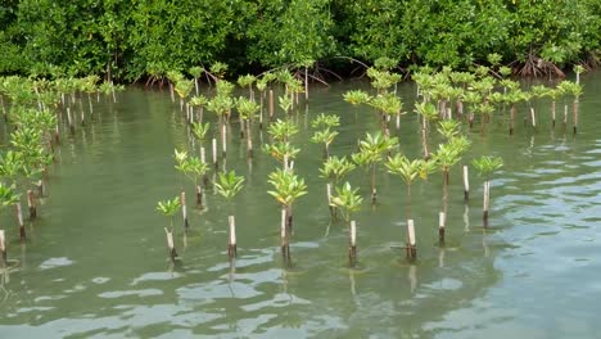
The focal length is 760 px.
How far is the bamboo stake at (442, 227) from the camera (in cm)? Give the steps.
Edges: (442, 211), (441, 244)
Actual size ≈ 33.2 cm
Apparent size = √((442 − 441)² + (244 − 211)²) = 33 px
Depth = focal length × actual size ÷ apparent size = 760 × 33.2 ÷ 33 = 764.6 cm
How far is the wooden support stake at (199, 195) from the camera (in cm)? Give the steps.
Edges: (198, 184), (199, 208)
Actual size ≈ 28.7 cm
Apparent size = √((199 − 198)² + (208 − 184)²) = 24 px
Depth = focal length × actual size ÷ apparent size = 760 × 28.7 ÷ 24 = 908.8 cm
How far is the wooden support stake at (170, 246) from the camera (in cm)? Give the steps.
Edges: (167, 227), (173, 261)
Actual size ≈ 32.6 cm
Apparent size = √((173 − 167)² + (261 − 227)²) = 35 px
Depth = focal length × actual size ÷ apparent size = 760 × 32.6 ÷ 35 = 707.9 cm
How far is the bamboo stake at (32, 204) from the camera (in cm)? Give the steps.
Edges: (29, 189), (33, 219)
Actual size ≈ 35.0 cm
Apparent size = √((33 − 29)² + (219 − 189)²) = 30 px
Depth = focal length × actual size ÷ apparent size = 760 × 35.0 ÷ 30 = 886.7 cm
